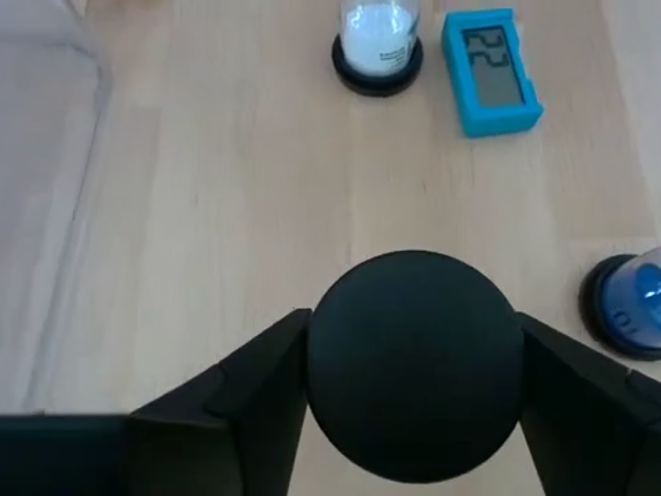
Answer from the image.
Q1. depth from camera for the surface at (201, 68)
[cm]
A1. Somewhere near 23 cm.

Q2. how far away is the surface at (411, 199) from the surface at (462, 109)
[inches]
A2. The distance is about 2 in.

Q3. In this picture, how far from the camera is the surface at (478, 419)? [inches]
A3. Maybe 3 in.

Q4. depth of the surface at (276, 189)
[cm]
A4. 21 cm.

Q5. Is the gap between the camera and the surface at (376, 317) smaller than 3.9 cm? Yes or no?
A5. no

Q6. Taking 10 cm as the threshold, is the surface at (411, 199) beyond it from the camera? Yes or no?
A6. yes

